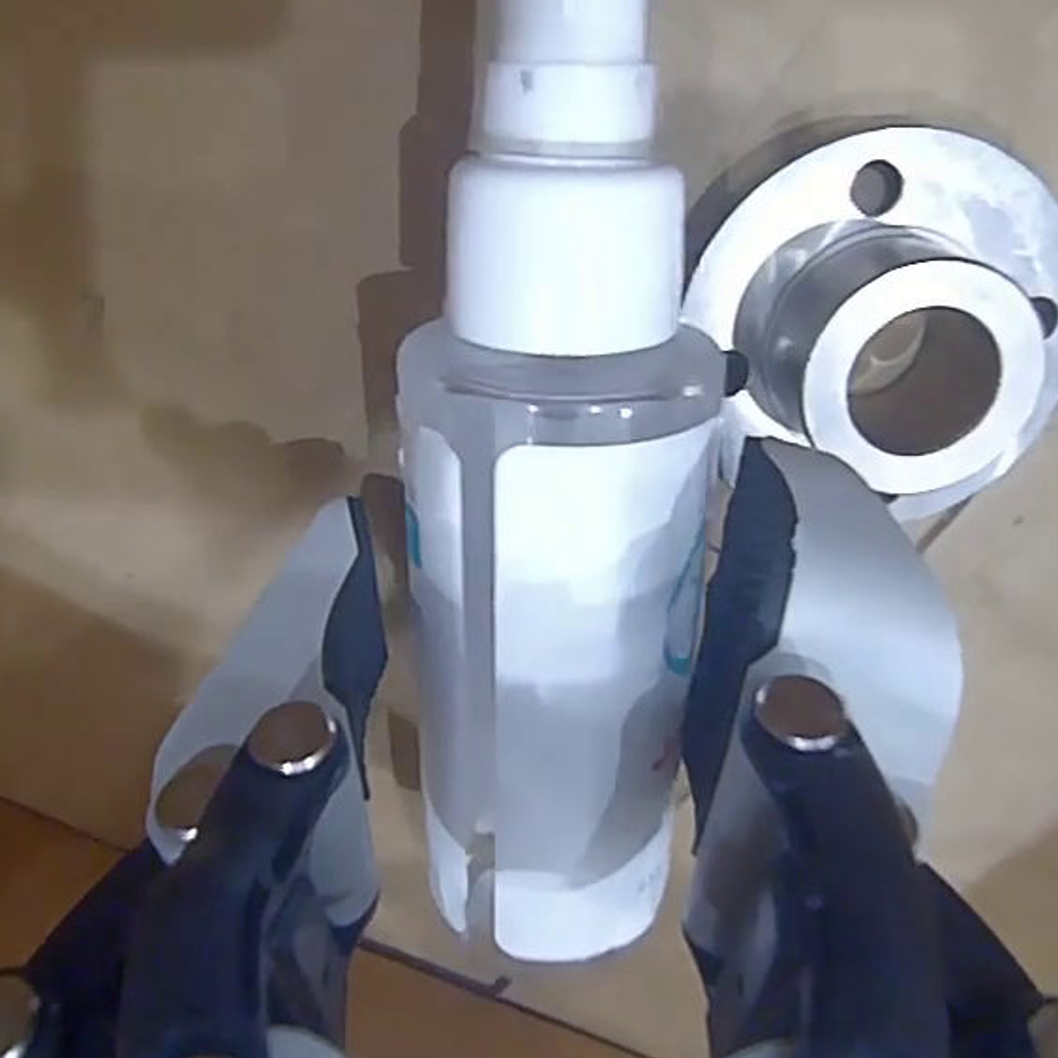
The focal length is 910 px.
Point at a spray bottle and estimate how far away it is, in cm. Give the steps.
Position in the image: (556, 398)
Edges: (398, 405), (721, 405)
Apparent span = 721 - 398 = 323 px
Real span ~ 3.5 cm
Distance = focal length * real span / apparent span = 910 * 3.5 / 323 = 9.9 cm
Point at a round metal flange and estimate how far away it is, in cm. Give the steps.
Position in the image: (897, 287)
Edges: (845, 460), (935, 129)
Apparent span = sqrt((935 - 845)**2 + (460 - 129)**2) = 343 px
Real span ~ 4.1 cm
Distance = focal length * real span / apparent span = 910 * 4.1 / 343 = 10.9 cm
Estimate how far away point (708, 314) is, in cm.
11.5
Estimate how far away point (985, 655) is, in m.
0.147
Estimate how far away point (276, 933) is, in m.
0.072
